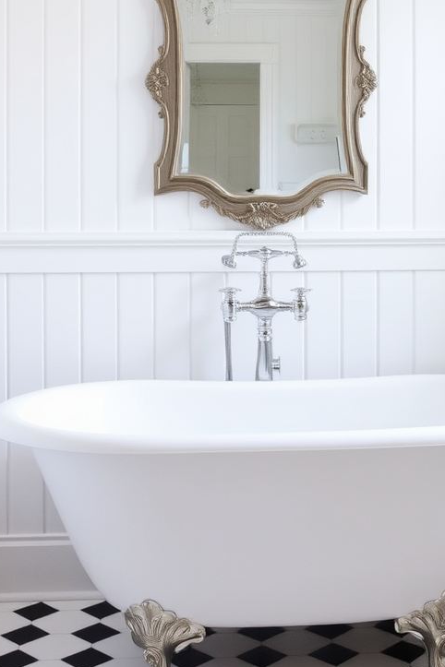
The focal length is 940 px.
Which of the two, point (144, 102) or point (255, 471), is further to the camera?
point (144, 102)

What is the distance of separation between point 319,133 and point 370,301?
567 millimetres

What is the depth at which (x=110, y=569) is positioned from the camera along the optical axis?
238cm

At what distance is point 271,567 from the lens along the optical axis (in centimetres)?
230

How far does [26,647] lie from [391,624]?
3.39ft

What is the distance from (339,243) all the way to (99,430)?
0.94m

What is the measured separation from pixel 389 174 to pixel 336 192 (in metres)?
0.18

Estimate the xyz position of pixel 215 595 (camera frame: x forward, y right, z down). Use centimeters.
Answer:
(234, -1, 62)

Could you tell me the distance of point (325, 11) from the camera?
9.52 feet

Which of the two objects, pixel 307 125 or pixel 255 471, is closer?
pixel 255 471

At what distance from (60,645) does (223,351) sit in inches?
37.9

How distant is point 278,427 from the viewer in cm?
288

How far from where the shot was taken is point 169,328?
306cm

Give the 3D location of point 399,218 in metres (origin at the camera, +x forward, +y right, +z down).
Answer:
(3.01, 0.57, -0.37)

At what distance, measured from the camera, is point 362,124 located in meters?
2.96

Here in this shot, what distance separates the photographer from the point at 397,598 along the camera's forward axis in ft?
7.75

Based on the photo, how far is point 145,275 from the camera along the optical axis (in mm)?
3035

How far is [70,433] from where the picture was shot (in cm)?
222

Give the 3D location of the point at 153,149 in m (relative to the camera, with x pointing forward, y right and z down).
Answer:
(2.98, -0.22, -0.58)

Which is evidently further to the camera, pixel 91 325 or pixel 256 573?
pixel 91 325

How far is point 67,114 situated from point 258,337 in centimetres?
93
